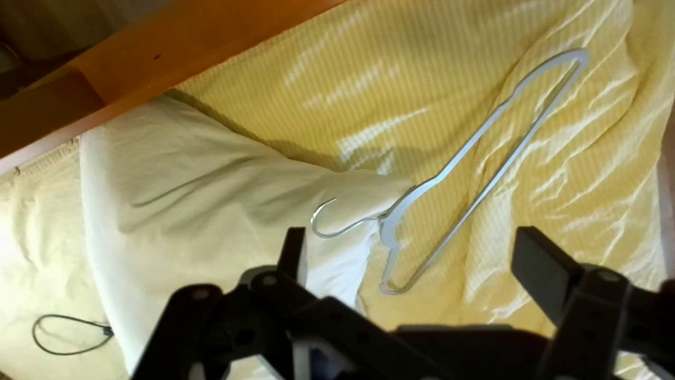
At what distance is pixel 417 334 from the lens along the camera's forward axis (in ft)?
0.310

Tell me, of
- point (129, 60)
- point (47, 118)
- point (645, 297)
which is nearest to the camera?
point (645, 297)

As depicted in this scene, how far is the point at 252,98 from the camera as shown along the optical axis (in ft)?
1.588

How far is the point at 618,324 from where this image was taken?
0.290 ft

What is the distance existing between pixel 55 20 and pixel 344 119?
4.879ft

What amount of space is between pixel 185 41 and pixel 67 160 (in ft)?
1.229

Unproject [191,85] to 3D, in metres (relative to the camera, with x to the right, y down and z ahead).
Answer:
(-0.192, -0.139, 0.501)

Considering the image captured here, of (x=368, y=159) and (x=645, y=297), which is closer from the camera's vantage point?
(x=645, y=297)

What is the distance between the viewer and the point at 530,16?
378 mm

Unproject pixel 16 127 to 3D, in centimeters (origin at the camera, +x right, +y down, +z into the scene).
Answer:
(-27.1, -5.4, 32.4)

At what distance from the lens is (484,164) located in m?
0.458

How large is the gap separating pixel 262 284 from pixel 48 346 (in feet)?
3.747

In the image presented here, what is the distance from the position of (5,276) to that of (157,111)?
65.6cm

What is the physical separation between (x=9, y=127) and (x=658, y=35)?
630 millimetres

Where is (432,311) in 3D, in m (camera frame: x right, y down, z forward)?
(0.153, 0.195, 0.638)

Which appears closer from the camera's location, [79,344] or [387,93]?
[387,93]

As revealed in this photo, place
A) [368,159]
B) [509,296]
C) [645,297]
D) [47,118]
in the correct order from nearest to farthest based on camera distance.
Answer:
1. [645,297]
2. [47,118]
3. [368,159]
4. [509,296]

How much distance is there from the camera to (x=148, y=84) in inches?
15.44

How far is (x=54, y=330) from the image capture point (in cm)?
90.4

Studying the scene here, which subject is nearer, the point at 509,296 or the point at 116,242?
the point at 116,242

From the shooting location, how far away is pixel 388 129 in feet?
1.568

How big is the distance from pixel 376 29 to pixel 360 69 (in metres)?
0.045

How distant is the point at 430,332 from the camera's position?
0.314 feet
